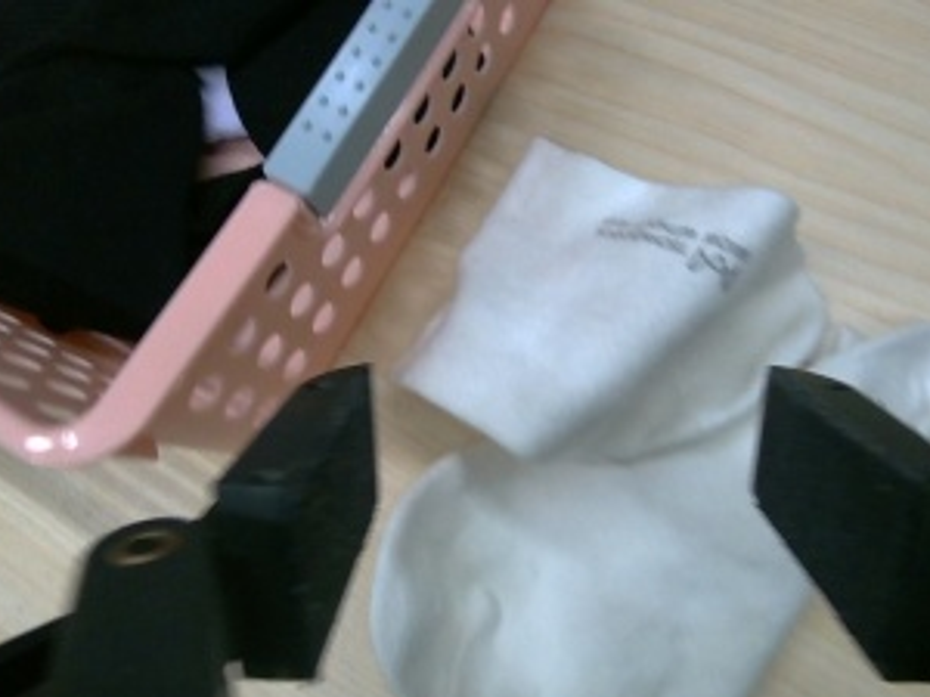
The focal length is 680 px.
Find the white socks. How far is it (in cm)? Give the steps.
Pixel: (630, 466)
Edges: (426, 329), (802, 608)
Size in pixels = sqrt((802 - 426)^2 + (608 - 329)^2) = 468 px
True size ≈ 12.5 cm
Distance = focal length * true size / size in pixels = 680 * 12.5 / 468 = 18.2 cm
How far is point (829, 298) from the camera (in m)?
0.190
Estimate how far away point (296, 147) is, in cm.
12.7
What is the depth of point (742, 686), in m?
0.169
